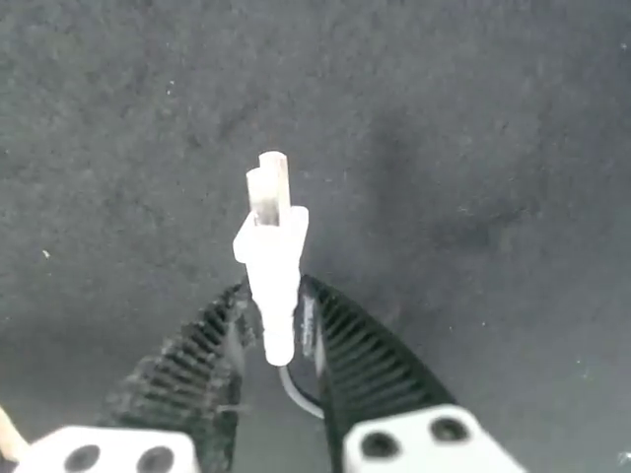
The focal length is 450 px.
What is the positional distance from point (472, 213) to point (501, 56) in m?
0.057

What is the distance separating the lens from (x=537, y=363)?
209mm

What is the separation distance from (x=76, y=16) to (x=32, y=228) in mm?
75

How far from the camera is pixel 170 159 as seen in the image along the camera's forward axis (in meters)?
0.156

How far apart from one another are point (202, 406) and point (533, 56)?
14.8 centimetres

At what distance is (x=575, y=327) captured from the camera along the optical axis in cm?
20.2

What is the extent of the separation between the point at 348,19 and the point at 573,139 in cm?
9.4

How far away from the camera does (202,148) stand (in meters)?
0.155

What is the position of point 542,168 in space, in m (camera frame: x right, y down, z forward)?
(0.087, -0.023, 0.169)

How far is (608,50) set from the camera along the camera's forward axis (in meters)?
0.153

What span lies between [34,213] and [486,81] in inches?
6.49

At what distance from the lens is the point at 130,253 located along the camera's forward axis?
0.169 m

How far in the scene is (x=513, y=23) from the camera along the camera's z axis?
0.481 feet

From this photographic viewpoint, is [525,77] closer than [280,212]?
No

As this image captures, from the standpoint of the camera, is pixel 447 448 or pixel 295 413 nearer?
pixel 447 448

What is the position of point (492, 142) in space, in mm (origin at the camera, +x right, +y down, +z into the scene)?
(66, -32, 163)

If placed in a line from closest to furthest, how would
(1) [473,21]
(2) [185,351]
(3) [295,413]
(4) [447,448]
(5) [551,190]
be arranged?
(4) [447,448] → (2) [185,351] → (1) [473,21] → (5) [551,190] → (3) [295,413]

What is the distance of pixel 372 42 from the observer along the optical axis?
0.477 feet

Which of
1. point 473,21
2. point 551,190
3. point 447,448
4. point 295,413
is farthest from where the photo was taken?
point 295,413

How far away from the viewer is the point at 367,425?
0.078 metres

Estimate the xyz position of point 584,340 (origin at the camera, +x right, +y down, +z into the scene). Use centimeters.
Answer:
(12.5, 5.1, 20.5)

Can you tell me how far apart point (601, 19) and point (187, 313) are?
7.21 inches

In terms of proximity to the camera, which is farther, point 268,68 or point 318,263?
point 318,263
